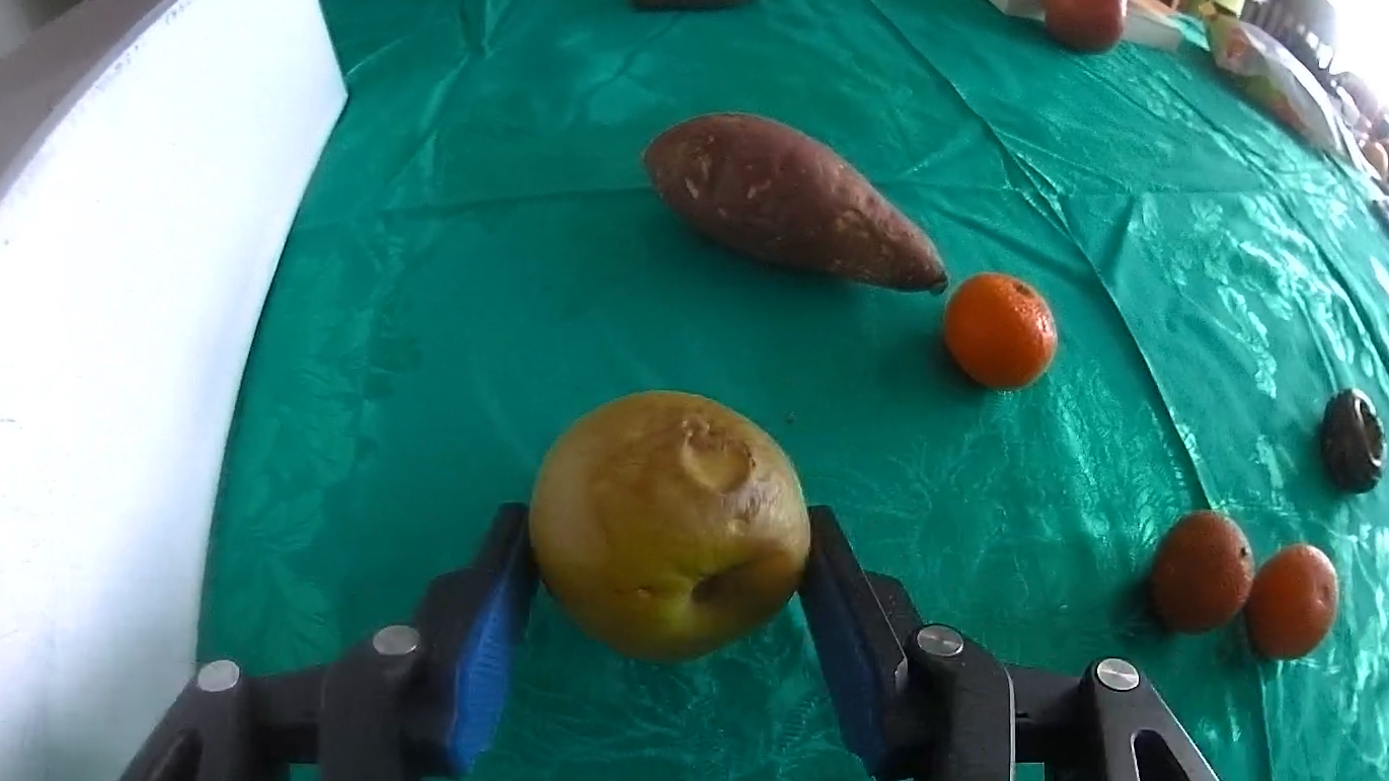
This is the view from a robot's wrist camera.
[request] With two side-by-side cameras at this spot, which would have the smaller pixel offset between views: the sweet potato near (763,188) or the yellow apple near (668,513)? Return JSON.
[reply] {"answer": "the sweet potato"}
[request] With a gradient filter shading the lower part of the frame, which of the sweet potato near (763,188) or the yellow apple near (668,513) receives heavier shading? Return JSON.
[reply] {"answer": "the yellow apple"}
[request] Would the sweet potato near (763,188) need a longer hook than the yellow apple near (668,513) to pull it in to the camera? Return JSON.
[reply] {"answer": "yes"}
